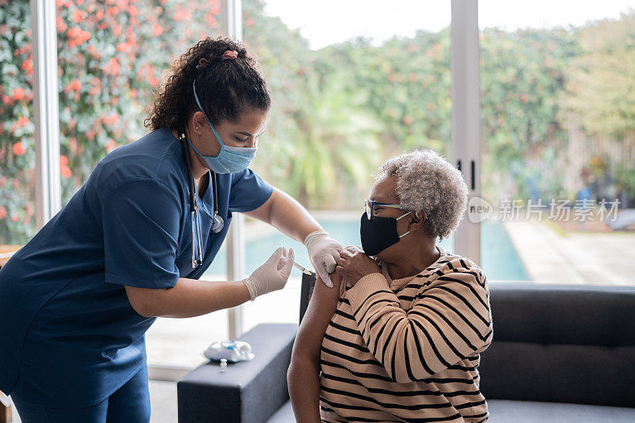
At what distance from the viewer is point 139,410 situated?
1.54 m

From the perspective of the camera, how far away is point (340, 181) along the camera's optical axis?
10.4ft

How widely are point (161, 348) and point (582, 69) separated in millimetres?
2636

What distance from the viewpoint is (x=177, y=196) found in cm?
131

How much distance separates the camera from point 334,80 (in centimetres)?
304

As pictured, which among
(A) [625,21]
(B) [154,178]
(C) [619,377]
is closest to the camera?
(B) [154,178]

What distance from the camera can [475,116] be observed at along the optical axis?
2565 millimetres

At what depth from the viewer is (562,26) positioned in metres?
2.46

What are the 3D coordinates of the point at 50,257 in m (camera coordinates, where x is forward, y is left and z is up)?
(1.37, 0.64, -0.11)

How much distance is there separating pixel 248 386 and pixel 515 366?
3.18ft

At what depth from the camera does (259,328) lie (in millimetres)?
2311

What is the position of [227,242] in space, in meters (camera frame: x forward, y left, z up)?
(2.91, 0.46, -0.16)

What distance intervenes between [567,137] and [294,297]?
5.63ft

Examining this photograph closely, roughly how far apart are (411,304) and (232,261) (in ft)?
5.40

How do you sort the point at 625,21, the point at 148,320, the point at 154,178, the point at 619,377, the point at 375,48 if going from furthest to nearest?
1. the point at 375,48
2. the point at 625,21
3. the point at 619,377
4. the point at 148,320
5. the point at 154,178

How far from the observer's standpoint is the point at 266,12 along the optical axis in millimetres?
2912

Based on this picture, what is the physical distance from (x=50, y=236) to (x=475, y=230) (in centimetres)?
183

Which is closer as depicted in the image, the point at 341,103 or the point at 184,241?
the point at 184,241

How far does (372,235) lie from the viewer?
4.71 feet

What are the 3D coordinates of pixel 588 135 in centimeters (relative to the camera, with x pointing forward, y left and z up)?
(248, -118, 33)

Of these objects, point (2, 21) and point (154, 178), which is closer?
point (154, 178)

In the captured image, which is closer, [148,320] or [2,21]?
[148,320]

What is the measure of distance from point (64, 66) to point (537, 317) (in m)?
2.75
